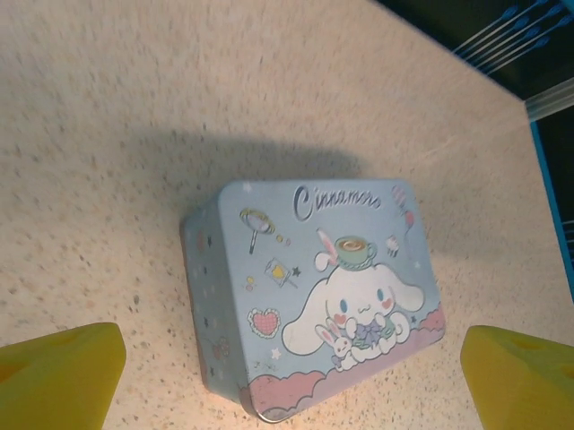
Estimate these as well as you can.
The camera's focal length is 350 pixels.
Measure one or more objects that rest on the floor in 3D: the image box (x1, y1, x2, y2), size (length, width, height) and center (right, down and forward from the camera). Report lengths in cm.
1. light blue tin box: [181, 180, 445, 422], [17.0, 12.6, 7.6], [2.1, 4.7, 25.7] cm

